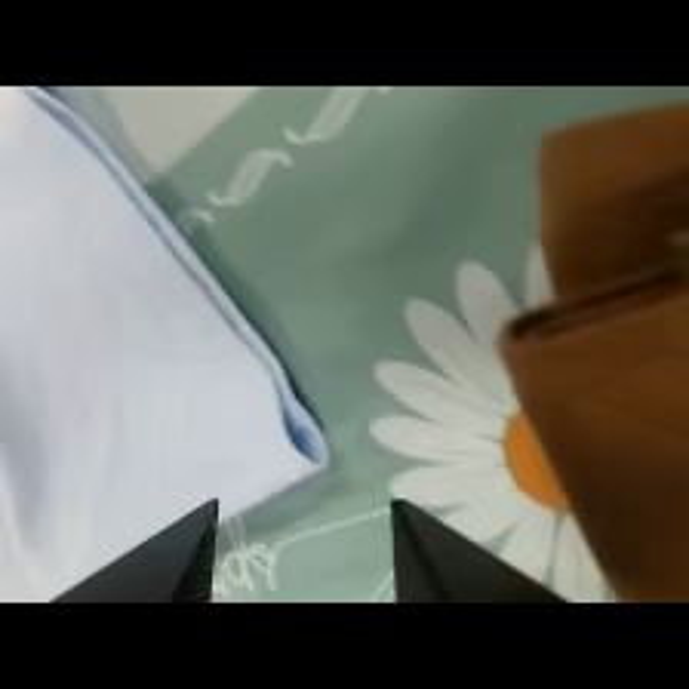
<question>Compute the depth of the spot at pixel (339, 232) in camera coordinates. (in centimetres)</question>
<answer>22 centimetres</answer>
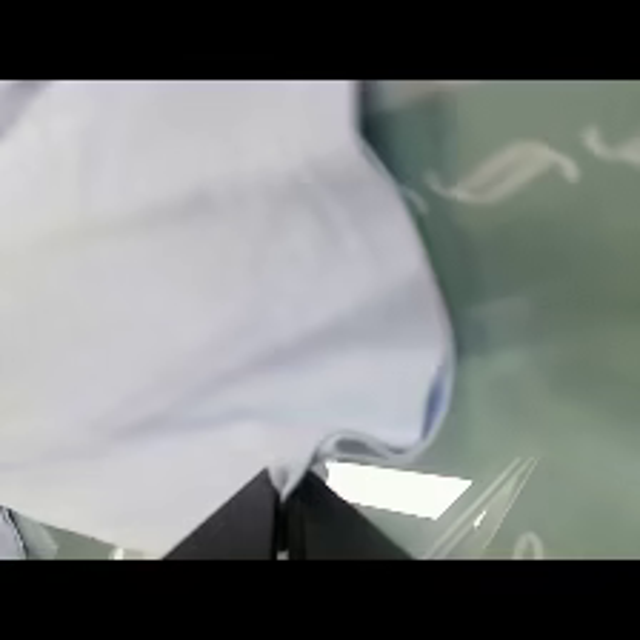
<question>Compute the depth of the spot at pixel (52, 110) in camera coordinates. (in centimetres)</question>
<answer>24 centimetres</answer>
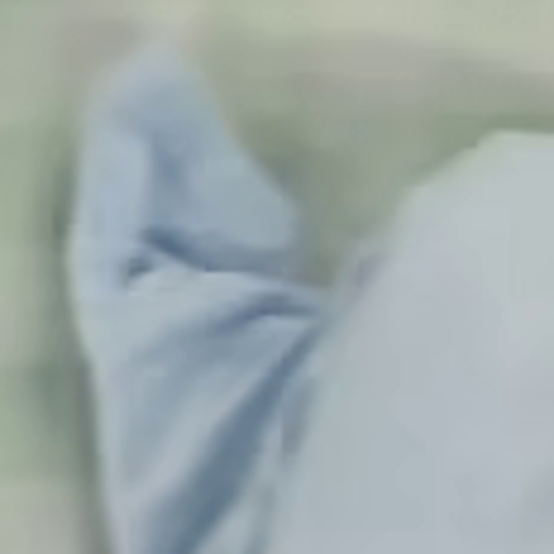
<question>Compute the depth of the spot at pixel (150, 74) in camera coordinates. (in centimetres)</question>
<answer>39 centimetres</answer>
